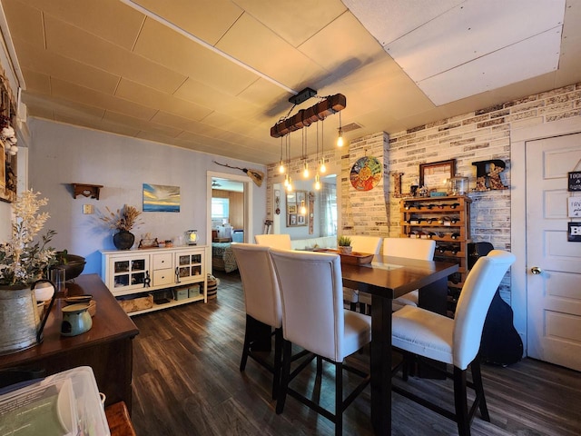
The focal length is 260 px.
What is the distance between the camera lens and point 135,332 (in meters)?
1.11

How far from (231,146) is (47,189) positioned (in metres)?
2.39

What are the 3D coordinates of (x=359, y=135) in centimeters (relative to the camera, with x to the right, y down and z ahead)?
(97, -116, 363)

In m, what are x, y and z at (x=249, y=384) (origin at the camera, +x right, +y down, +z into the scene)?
(-0.32, 1.30, 2.00)

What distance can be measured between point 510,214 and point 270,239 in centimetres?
249

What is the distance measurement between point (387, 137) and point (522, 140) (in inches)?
56.4

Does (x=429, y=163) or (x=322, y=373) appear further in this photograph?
(x=429, y=163)

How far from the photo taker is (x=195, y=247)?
3.90 metres

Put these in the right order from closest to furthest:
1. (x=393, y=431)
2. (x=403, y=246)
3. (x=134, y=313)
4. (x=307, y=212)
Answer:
1. (x=393, y=431)
2. (x=403, y=246)
3. (x=134, y=313)
4. (x=307, y=212)

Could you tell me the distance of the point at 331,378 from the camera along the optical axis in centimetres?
209

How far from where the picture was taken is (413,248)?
274 centimetres

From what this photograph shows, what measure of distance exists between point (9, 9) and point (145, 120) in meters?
1.59

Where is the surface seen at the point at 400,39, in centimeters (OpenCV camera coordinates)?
(73, -119, 171)

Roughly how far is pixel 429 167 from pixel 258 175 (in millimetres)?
3157

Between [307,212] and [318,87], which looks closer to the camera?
[318,87]

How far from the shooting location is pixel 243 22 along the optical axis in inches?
62.6

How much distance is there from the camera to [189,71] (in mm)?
2086

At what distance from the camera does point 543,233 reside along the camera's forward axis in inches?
95.2

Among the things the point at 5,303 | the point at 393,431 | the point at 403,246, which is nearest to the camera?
the point at 5,303

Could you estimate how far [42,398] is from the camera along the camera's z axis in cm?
64

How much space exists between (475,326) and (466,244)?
1.42 meters

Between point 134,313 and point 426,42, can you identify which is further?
point 134,313

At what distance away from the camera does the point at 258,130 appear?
3406 mm
